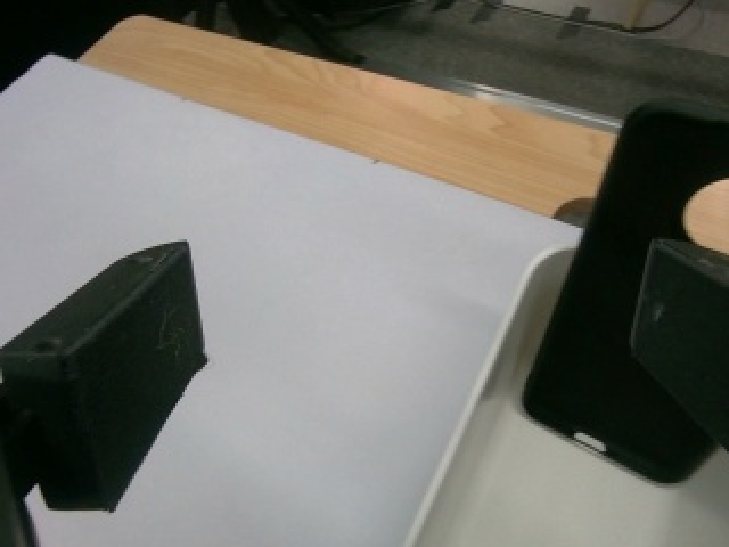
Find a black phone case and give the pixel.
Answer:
(623, 327)

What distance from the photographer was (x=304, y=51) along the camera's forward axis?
1496 millimetres

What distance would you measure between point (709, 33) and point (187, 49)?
1.35m

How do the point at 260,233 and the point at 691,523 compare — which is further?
the point at 260,233

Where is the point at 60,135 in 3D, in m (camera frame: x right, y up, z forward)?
(-0.274, 0.124, 0.454)

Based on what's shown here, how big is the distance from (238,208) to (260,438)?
0.17 metres

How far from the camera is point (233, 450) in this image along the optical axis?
28.0 cm

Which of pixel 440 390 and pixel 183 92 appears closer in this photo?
pixel 440 390

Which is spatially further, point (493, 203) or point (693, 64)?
point (693, 64)

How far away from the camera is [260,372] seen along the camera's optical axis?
0.30 meters

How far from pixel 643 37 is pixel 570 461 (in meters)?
1.42

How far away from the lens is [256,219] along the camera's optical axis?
1.177ft

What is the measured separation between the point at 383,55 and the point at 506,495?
1433mm

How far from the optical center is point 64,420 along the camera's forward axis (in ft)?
0.21

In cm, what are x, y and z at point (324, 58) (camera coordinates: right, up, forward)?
(-11.8, 64.2, 147.7)

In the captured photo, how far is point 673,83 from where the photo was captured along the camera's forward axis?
1.19m

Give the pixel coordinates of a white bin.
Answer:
(470,434)

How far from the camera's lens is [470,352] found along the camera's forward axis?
0.28m

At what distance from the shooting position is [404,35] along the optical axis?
148.7cm
